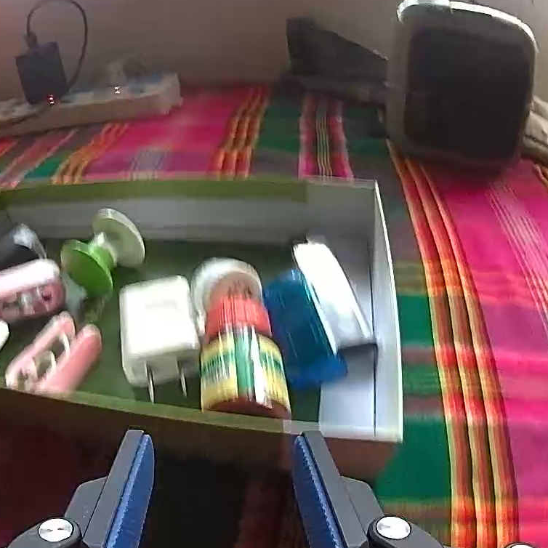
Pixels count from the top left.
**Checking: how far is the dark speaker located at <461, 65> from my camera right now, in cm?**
24.3cm

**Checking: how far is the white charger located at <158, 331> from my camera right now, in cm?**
18.1cm

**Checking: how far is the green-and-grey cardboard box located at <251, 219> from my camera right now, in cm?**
24.6cm

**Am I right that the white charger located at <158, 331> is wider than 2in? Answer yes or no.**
no

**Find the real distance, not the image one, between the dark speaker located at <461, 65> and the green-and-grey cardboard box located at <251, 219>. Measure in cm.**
20.0cm

